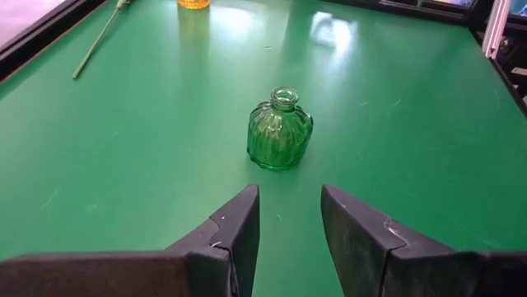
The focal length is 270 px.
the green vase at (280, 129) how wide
Approx. 6.5 centimeters.
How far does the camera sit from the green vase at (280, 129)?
Approx. 26.1 centimeters.
